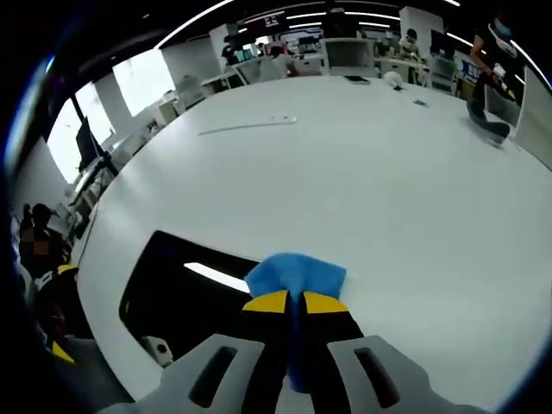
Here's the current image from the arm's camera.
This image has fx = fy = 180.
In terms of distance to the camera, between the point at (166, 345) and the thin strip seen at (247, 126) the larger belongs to the thin strip seen at (247, 126).
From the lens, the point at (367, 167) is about 237 mm away.
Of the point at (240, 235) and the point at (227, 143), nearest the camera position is the point at (240, 235).
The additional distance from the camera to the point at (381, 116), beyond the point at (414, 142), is 78 mm.
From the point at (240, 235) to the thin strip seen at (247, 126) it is 316 mm.
